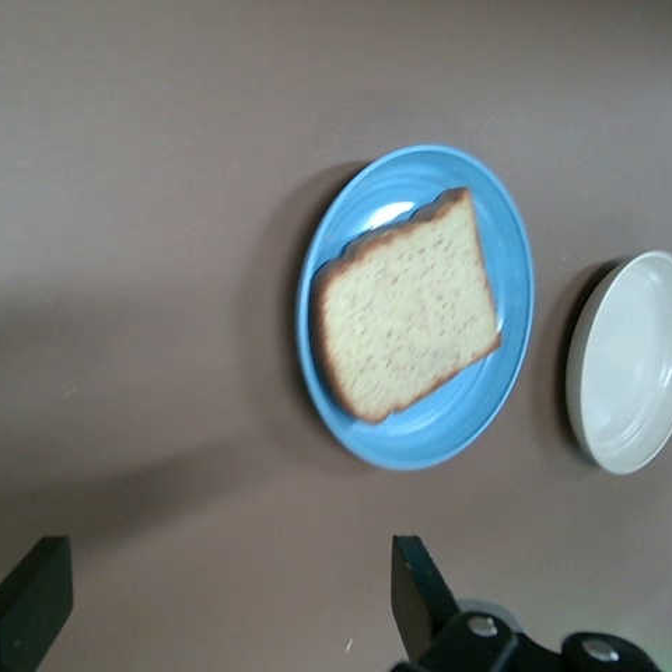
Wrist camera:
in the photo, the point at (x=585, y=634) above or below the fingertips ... below
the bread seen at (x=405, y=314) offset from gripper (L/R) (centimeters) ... 9.3 right
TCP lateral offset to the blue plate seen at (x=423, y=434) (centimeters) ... 11.4 right
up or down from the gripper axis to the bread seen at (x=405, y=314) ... up
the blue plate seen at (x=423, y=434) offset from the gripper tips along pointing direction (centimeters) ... 19.6
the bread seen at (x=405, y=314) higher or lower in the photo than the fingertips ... higher
